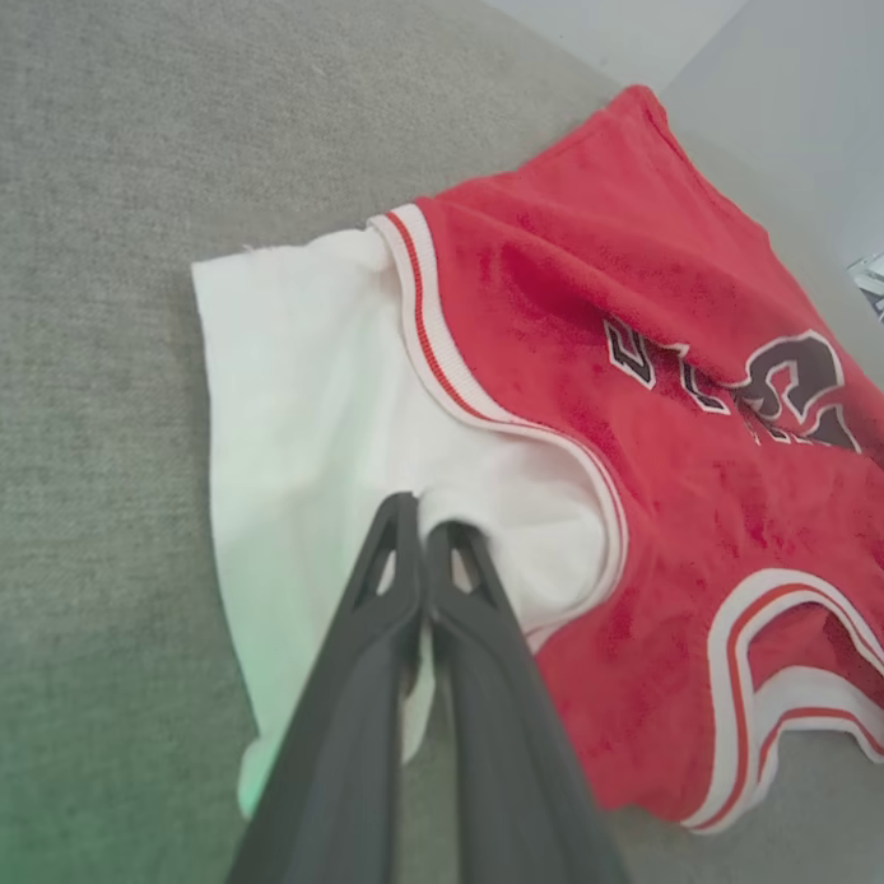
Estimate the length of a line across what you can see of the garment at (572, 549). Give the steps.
Actual size ~ 18.4 cm
Edges: (448, 192), (666, 818)
Size in pixels = sqrt((666 - 448)**2 + (818 - 192)**2) = 663 px
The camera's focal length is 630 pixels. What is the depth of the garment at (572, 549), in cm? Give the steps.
Depth = focal length * actual size / size in pixels = 630 * 18.4 / 663 = 17.5 cm
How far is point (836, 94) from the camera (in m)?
0.852
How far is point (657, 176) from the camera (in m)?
0.298
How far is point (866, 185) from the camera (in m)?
1.116
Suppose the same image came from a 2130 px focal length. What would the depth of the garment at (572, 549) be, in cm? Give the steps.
Depth = focal length * actual size / size in pixels = 2130 * 18.4 / 663 = 59.1 cm
